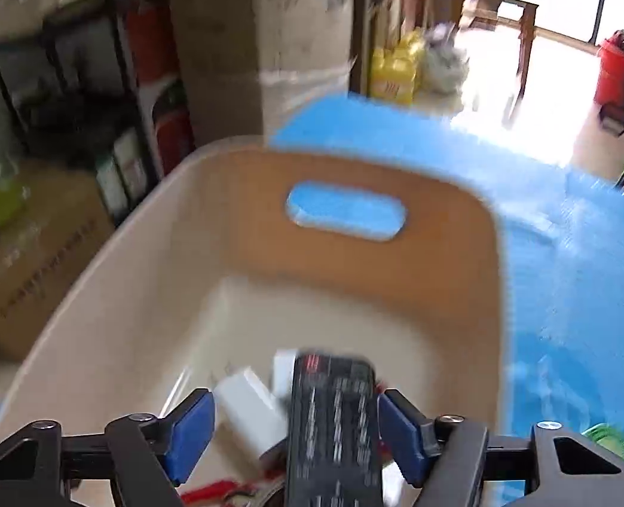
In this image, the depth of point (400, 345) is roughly 31.6 centimetres.
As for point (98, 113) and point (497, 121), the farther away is point (497, 121).
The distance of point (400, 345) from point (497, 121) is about 150.0 centimetres.
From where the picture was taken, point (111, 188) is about 101.2 centimetres away.
